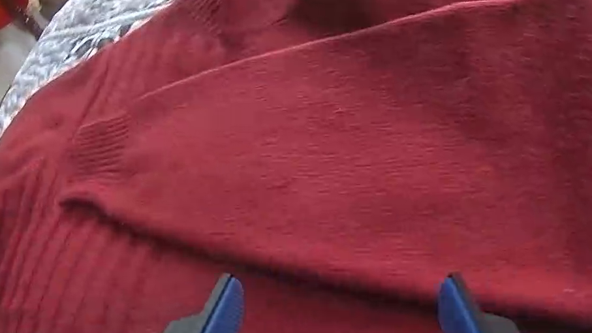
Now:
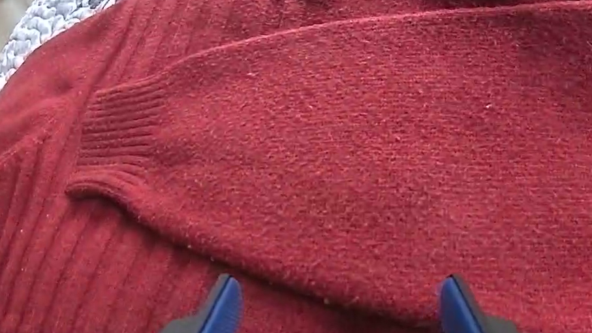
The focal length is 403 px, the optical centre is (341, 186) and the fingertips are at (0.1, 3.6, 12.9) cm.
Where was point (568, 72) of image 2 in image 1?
[404, 74]
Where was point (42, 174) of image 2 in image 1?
[42, 190]
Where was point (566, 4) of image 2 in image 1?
[405, 19]
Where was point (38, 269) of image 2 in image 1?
[40, 263]
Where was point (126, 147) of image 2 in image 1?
[103, 166]
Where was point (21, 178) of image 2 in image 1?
[26, 195]
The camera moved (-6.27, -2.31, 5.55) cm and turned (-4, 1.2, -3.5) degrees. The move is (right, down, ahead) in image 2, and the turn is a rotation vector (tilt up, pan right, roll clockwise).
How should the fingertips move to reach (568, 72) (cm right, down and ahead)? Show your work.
Match in image 1: (404, 74)
Lens distortion: too large to triangulate
Depth by eye ≈ 14.6 cm
Right of the camera ≈ 9.6 cm
Down from the camera ≈ -4.8 cm
From the fingertips = (right, down, depth) − fingertips = (9.6, -4.8, 14.6) − (0.1, 3.6, 12.9) = (9.5, -8.4, 1.7) cm
Between the fingers? no
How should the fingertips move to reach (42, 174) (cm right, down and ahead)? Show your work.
Match in image 1: (42, 190)
Lens distortion: too large to triangulate
Depth by eye ≈ 21.5 cm
Right of the camera ≈ -20.0 cm
Down from the camera ≈ -0.8 cm
From the fingertips = (right, down, depth) − fingertips = (-20.0, -0.8, 21.5) − (0.1, 3.6, 12.9) = (-20.1, -4.4, 8.6) cm
Between the fingers? no
